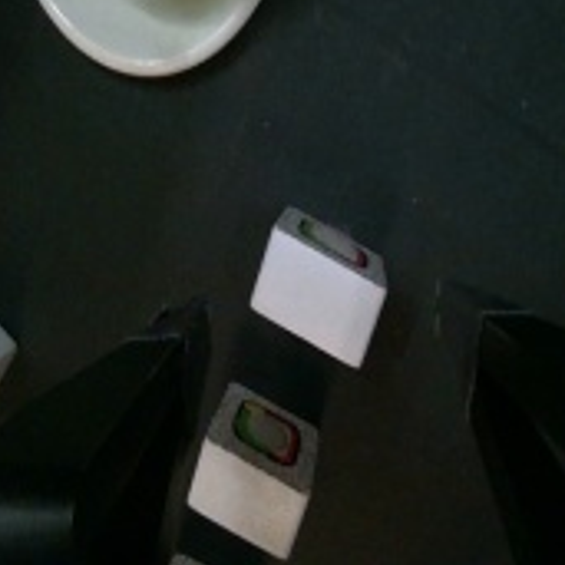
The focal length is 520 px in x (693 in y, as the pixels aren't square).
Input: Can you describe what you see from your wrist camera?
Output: I see two small pale blocks on a dark surface, each with a red and green rounded outline on its grey top. Part of a white dish shows at the top left, and black gripper fingers come in from the left and right. A bit of another pale object is cut off at the left edge.
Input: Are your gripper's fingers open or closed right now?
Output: Open
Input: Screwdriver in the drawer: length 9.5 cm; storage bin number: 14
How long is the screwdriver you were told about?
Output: The screwdriver is 9.5 cm long.
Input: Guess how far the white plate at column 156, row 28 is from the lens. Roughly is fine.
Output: Roughly 18cm
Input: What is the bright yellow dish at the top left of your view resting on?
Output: The dish at the top left is white, not yellow, and it's resting on a dark surface.
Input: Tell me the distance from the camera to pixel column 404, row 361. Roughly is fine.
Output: Roughly 19cm
